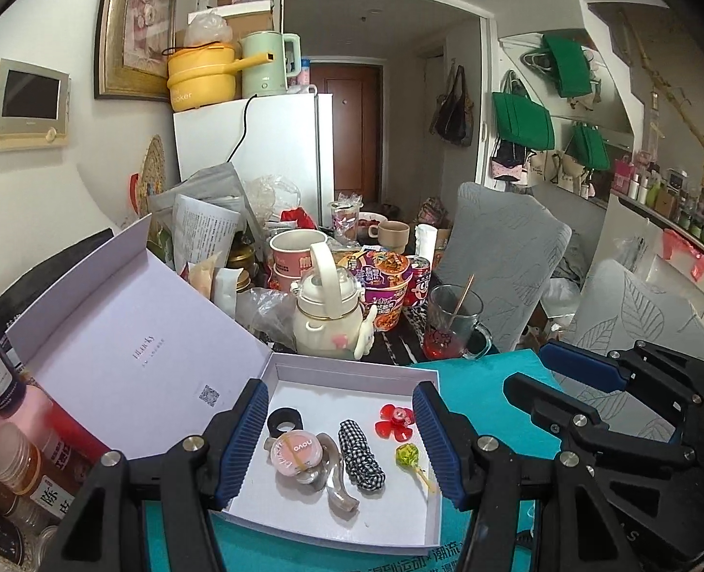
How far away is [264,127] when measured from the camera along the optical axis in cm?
78.6

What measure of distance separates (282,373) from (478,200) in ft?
2.531

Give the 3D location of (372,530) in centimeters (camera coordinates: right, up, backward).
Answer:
(2.5, -24.8, -22.7)

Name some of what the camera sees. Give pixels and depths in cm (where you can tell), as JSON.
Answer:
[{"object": "red flower-shaped clip", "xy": [395, 419], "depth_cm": 32.5}, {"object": "purple instant noodle cup", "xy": [385, 283], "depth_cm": 47.1}, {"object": "black-and-white checked scrunchie", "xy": [361, 457], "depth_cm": 27.8}, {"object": "cream kettle-shaped bottle", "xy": [327, 314], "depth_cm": 35.6}, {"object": "glass mug", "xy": [456, 326]}, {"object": "black ring", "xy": [284, 419]}]

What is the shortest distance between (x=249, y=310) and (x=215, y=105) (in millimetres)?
729

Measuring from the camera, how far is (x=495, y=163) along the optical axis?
5.216 feet

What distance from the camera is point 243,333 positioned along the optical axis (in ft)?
1.162

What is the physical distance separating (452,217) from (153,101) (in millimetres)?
2118

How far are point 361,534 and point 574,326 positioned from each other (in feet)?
1.679

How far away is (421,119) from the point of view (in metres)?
2.635

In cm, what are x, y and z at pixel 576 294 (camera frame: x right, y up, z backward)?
(133.5, -2.1, -139.8)

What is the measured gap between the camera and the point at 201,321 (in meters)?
0.317

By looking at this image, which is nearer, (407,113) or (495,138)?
(495,138)

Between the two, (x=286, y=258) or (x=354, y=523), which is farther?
(x=286, y=258)

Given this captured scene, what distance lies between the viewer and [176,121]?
27.58 inches

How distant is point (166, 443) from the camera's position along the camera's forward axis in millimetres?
207

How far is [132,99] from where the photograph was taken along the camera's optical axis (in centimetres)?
52.7

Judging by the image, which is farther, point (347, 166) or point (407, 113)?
point (347, 166)
